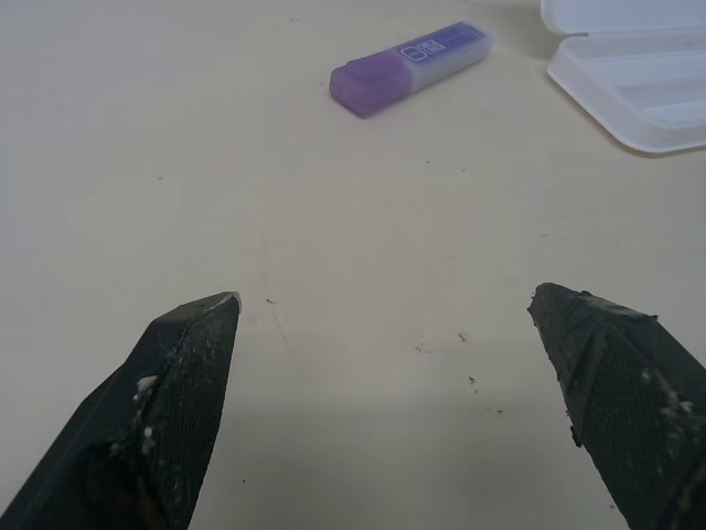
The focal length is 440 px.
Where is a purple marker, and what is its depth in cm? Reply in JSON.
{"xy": [373, 82], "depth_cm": 21.1}
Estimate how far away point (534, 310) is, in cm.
9.9
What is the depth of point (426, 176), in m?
0.198
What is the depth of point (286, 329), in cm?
14.4
